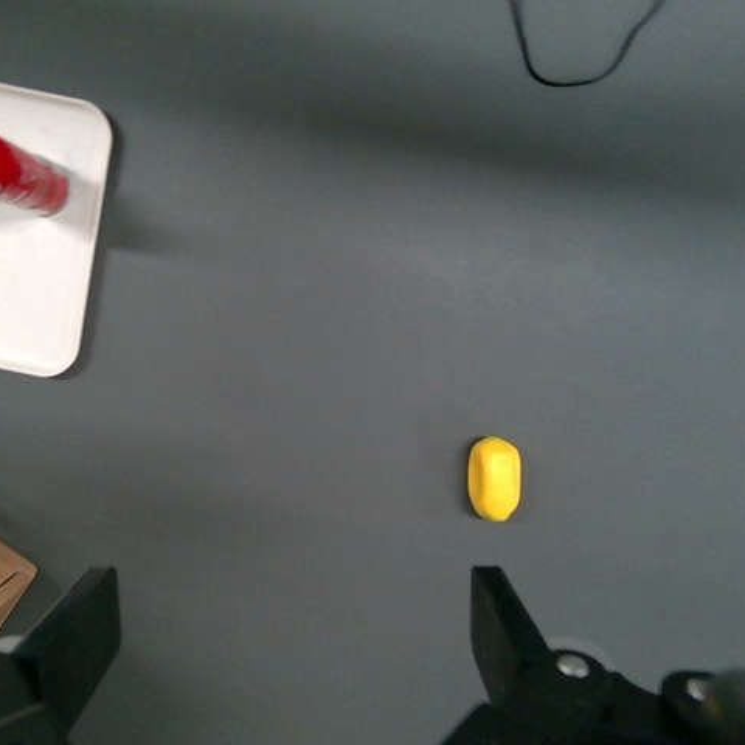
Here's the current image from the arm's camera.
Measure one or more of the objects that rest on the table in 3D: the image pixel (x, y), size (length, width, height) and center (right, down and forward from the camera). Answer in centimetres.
yellow oval object: [494, 472], [7.4, 4.5, 4.6], [11.5, 10.0, 59.2] cm

